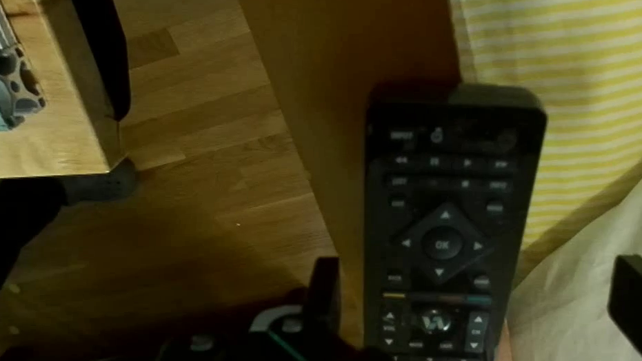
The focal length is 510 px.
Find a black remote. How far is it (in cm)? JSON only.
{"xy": [452, 137], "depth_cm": 15.3}
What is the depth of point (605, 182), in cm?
30.6
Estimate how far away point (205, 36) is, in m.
1.12
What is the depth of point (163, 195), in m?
1.35
